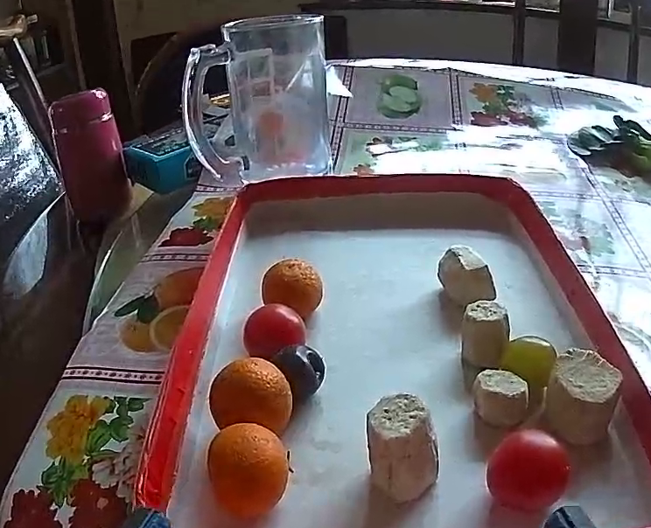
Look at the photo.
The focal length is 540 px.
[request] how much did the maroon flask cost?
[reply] i can't tell its price from a photo.
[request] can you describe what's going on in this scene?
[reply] a red-rimmed tray with a white base sits on a table with a patterned cloth, holding orange fruits, round red and dark items, a green one and some pale chunky pieces. behind it are a clear handled mug, a maroon flask and a blue box. some green leaves lie off to the right.
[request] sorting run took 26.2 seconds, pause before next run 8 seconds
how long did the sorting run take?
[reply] 26.2 seconds
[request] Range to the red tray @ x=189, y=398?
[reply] about 0.215 m
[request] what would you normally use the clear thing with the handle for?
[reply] it's a mug or jug, normally used for holding drinks.
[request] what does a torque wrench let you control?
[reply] it lets you control how much turning force you put on a nut or bolt.
